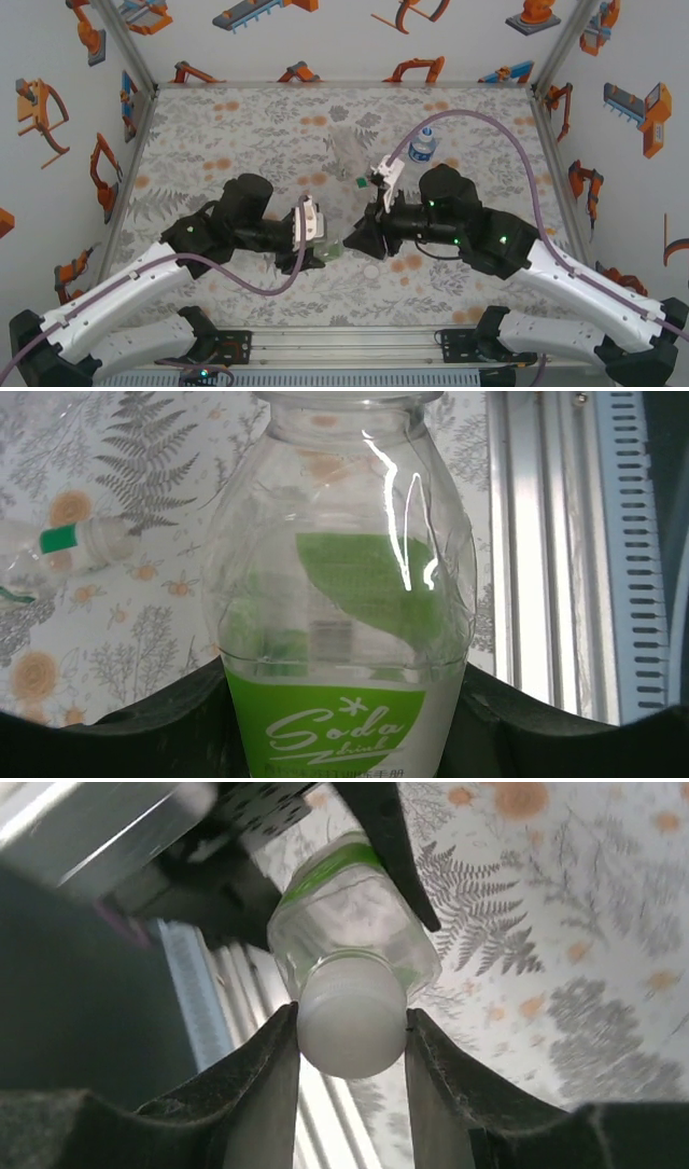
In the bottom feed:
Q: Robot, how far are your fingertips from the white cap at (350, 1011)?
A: 0.7 in
